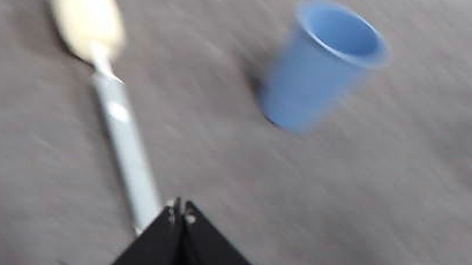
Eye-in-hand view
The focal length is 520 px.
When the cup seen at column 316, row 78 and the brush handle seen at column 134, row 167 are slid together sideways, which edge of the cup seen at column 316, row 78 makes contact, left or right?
left
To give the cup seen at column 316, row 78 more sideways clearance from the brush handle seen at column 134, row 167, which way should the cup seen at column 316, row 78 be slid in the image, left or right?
right
